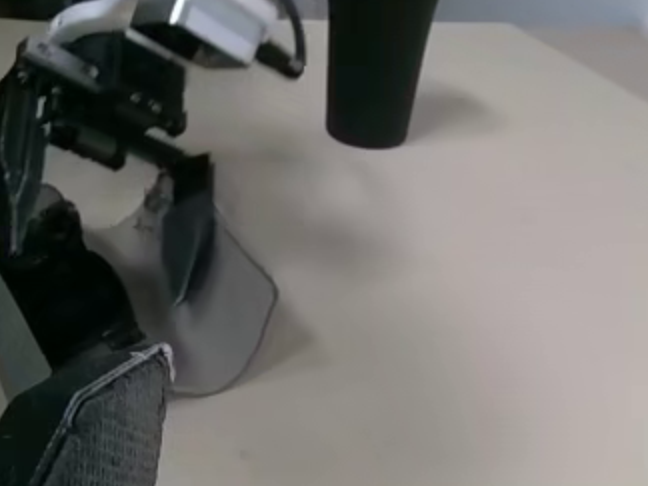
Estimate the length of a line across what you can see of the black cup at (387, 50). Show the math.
Actual size ≈ 6.6 cm
Opposite edges: (330, 50), (424, 50)
Size in pixels = 424 - 330 = 94 px
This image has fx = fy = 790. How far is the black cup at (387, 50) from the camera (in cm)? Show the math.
Depth = focal length * actual size / size in pixels = 790 * 6.6 / 94 = 55.5 cm
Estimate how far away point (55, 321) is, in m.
0.322
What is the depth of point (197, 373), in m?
0.341
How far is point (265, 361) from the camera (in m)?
0.353
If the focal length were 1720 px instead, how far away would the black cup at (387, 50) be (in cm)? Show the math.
Depth = focal length * actual size / size in pixels = 1720 * 6.6 / 94 = 120.8 cm
